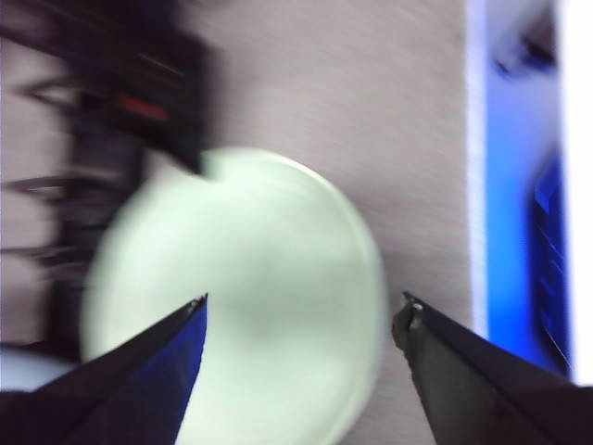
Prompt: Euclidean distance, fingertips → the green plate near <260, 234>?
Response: 19.3 centimetres.

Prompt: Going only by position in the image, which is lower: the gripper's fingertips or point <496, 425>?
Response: Point <496, 425>.

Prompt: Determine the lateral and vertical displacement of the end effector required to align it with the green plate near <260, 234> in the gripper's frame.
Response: Left by 3.3 centimetres, down by 4.9 centimetres.

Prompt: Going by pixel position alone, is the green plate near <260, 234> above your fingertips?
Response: Yes.

